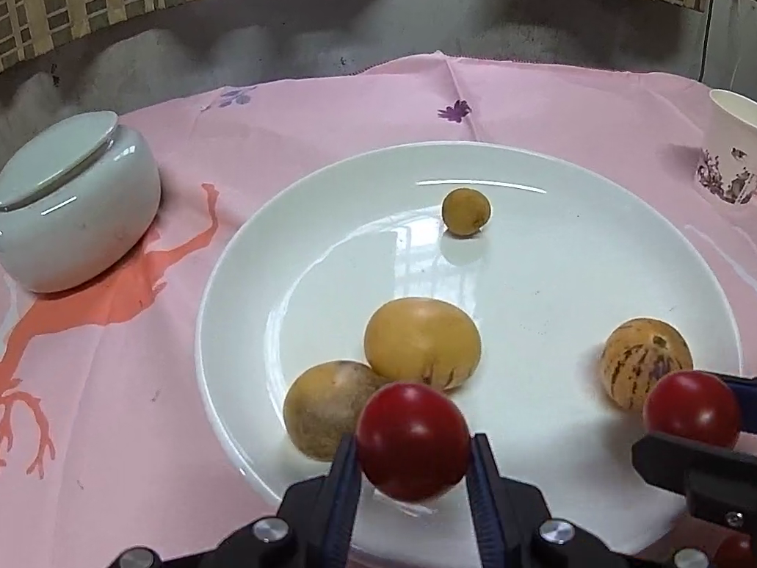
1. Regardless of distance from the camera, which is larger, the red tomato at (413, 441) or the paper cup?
the paper cup
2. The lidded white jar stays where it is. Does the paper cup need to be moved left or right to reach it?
left
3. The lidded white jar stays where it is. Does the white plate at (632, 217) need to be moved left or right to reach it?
left
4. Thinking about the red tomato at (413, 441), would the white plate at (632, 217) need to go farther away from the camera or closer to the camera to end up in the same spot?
closer
